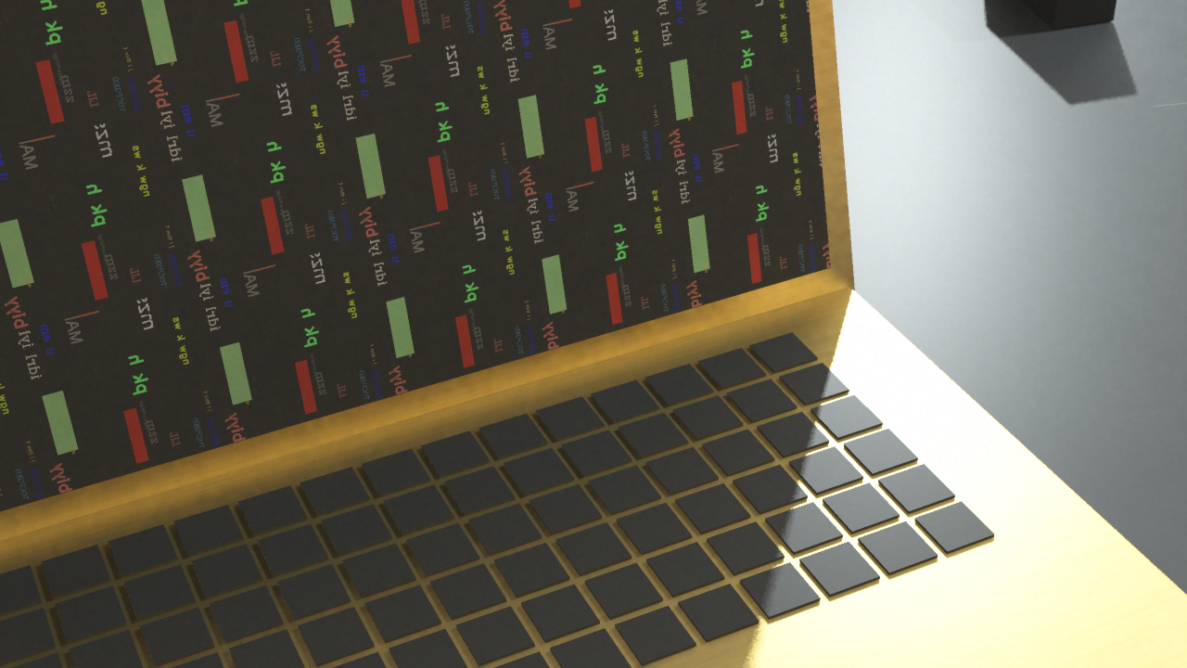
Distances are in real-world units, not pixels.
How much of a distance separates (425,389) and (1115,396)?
221mm

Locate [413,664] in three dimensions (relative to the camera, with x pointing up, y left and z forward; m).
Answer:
(-0.086, 0.047, 0.462)

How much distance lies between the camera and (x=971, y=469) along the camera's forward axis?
52.3 cm

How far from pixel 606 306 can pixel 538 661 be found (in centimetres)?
14.2

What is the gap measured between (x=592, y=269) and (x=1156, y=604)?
197 millimetres

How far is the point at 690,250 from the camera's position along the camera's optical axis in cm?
57.3

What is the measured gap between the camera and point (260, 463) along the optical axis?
533 mm

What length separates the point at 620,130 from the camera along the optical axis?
549 millimetres

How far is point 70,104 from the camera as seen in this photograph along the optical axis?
478 millimetres

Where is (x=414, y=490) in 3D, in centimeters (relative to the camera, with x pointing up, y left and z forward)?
(-4.6, 5.3, 52.1)

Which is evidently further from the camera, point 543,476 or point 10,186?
point 543,476

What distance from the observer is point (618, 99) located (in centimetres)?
54.6

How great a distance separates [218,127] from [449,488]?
12.3 centimetres

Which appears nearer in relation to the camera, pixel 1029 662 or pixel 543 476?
pixel 1029 662

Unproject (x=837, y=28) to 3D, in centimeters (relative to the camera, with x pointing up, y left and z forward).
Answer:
(13.7, -11.0, 79.5)

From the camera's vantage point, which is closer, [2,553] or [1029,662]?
[1029,662]

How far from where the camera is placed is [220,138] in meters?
0.50

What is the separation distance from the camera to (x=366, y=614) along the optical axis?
47.9 cm

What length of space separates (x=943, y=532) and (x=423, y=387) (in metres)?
0.16

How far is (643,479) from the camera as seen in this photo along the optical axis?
1.710ft

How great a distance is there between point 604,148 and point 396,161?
0.221ft
